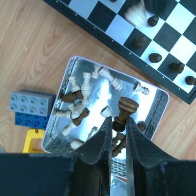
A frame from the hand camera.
[INFO] lateral correction for the tin at pixel [156, 113]: Right
[INFO] sideways alignment to the grey-and-blue brick at pixel [31, 108]: Left: 14.8 cm
[INFO] the tin at pixel [156, 113] forward separation from the gripper tips along the tool axis: 10.3 cm
[INFO] the grey-and-blue brick at pixel [31, 108] distance to camera: 29.0 cm
